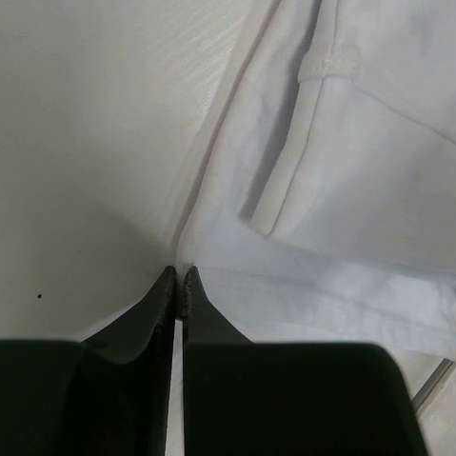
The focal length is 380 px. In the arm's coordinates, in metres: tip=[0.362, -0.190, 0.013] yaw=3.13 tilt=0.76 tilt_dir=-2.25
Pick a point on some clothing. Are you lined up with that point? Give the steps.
Clothing: pixel (347, 189)
Spot straight below the gripper: (177, 271)
Gap right in the picture ≈ 0.097 m
Gap up in the picture ≈ 0.023 m
Picture right, in the arm's axes = (cos(yaw), sin(yaw)) = (cos(3.13), sin(3.13)) = (-1.000, 0.012)
Picture up, in the arm's axes = (-sin(yaw), cos(yaw)) = (-0.012, -1.000)
Move = gap right × picture right + gap up × picture up = 0.097 × (-1.000, 0.012) + 0.023 × (-0.012, -1.000) = (-0.097, -0.022) m
Goal = tip + move = (0.362, -0.190) + (-0.097, -0.022) = (0.265, -0.212) m
Distance to move = √((-0.097)² + (-0.022)²) = 0.099 m
Lined up (within 0.02 m)? 0.099 ≥ 0.02, so no
